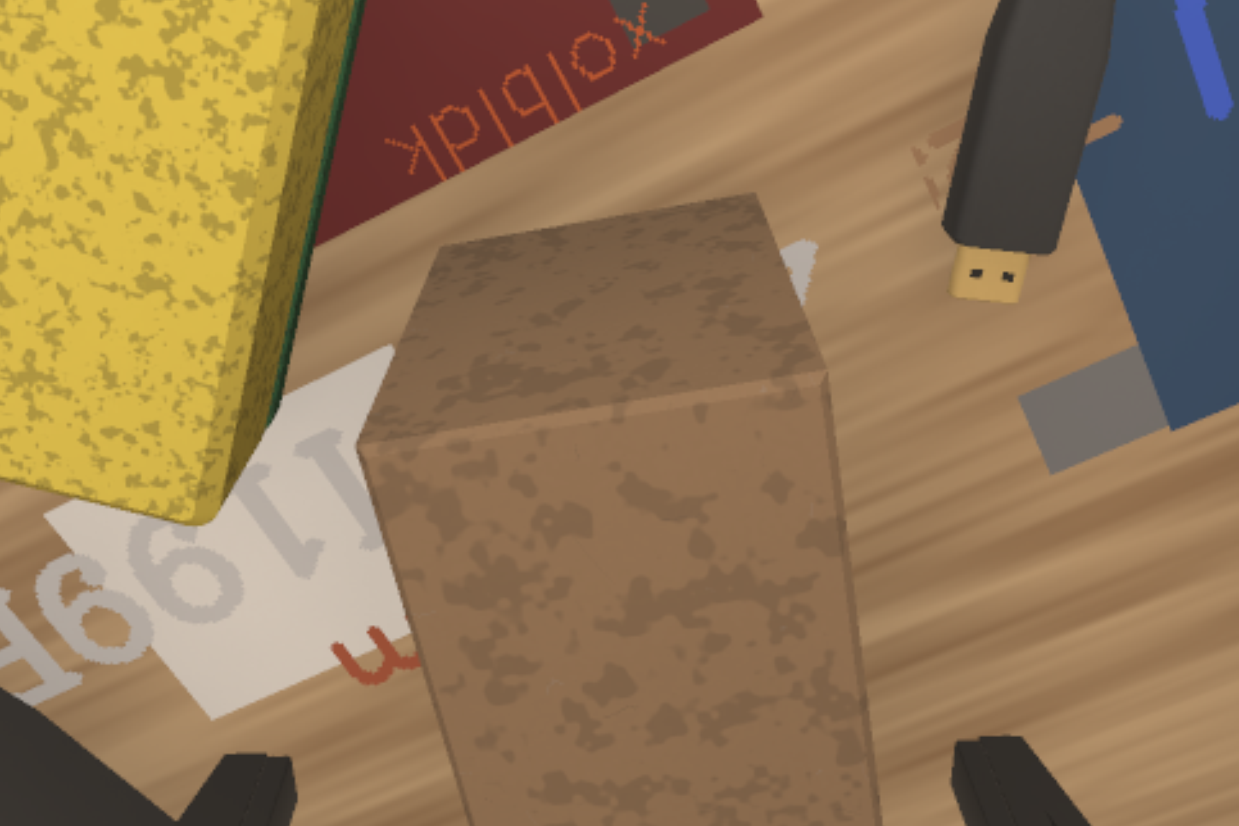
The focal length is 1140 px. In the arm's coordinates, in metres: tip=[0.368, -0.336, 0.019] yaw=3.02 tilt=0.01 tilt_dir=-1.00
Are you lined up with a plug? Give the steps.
Plug: at (1024, 134)
Spot straight below the gripper: (621, 504)
Error right in the image ≈ 0.043 m
Error up in the image ≈ 0.049 m
Image right, in the arm's axes = (cos(yaw), sin(yaw)) = (cos(3.02), sin(3.02)) = (-0.993, 0.121)
Image up, in the arm's axes = (-sin(yaw), cos(yaw)) = (-0.121, -0.993)
Move = error right × image right + error up × image up = 0.043 × (-0.993, 0.121) + 0.049 × (-0.121, -0.993) = (-0.049, -0.043) m
Target = tip + move = (0.368, -0.336) + (-0.049, -0.043) = (0.319, -0.379) m
Distance to move = √((-0.049)² + (-0.043)²) = 0.065 m
Lined up (within 0.02 m)? 0.065 ≥ 0.02, so no
